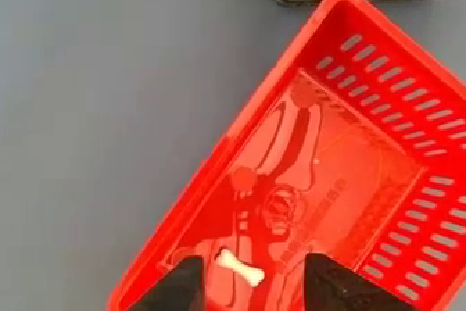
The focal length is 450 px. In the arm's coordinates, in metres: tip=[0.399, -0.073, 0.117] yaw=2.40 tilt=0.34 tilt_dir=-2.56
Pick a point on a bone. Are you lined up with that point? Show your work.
Bone: at (253, 274)
Where the gripper would land: (210, 236)
Offset right in the picture ≈ 0.021 m
Offset up in the picture ≈ -0.019 m
Picture right, in the arm's axes = (cos(yaw), sin(yaw)) = (cos(2.40), sin(2.40)) = (-0.737, 0.675)
Picture up, in the arm's axes = (-sin(yaw), cos(yaw)) = (-0.675, -0.737)
Move = offset right × picture right + offset up × picture up = 0.021 × (-0.737, 0.675) + (-0.019) × (-0.675, -0.737) = (-0.003, 0.028) m
New position = tip + move = (0.399, -0.073) + (-0.003, 0.028) = (0.396, -0.045) m
Distance to move = √((-0.003)² + 0.028²) = 0.028 m
Lined up (within 0.02 m)? 0.028 ≥ 0.02, so no
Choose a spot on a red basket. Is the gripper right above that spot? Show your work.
Red basket: at (369, 170)
Where the gripper would land: (210, 236)
Offset right in the picture ≈ 0.082 m
Offset up in the picture ≈ 0.033 m
Picture right, in the arm's axes = (cos(yaw), sin(yaw)) = (cos(2.40), sin(2.40)) = (-0.737, 0.675)
Picture up, in the arm's axes = (-sin(yaw), cos(yaw)) = (-0.675, -0.737)
Move = offset right × picture right + offset up × picture up = 0.082 × (-0.737, 0.675) + 0.033 × (-0.675, -0.737) = (-0.083, 0.031) m
New position = tip + move = (0.399, -0.073) + (-0.083, 0.031) = (0.316, -0.042) m
Distance to move = √((-0.083)² + 0.031²) = 0.089 m
Lined up (within 0.02 m)? 0.089 ≥ 0.02, so no
